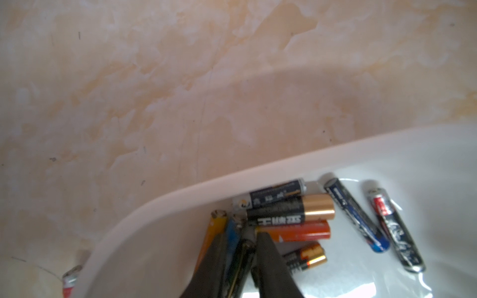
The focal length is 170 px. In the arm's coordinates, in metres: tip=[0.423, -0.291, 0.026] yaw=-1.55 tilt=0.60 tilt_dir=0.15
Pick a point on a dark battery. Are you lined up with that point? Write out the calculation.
Dark battery: pixel (240, 260)
Where the gripper would land, going straight down: (240, 241)
Error right in the image ≈ 0.000 m
Error up in the image ≈ -0.010 m
Image right, in the arm's axes = (cos(yaw), sin(yaw)) = (cos(-1.55), sin(-1.55)) = (0.021, -1.000)
Image up, in the arm's axes = (-sin(yaw), cos(yaw)) = (1.000, 0.021)
Move = error right · image right + error up · image up = 0.000 · (0.021, -1.000) + (-0.010) · (1.000, 0.021) = (-0.010, 0.000) m
Target = tip + move = (0.423, -0.291) + (-0.010, 0.000) = (0.413, -0.291) m
Distance to move = √((-0.010)² + 0.000²) = 0.010 m
Lined up (within 0.02 m)? 0.010 < 0.02, so yes
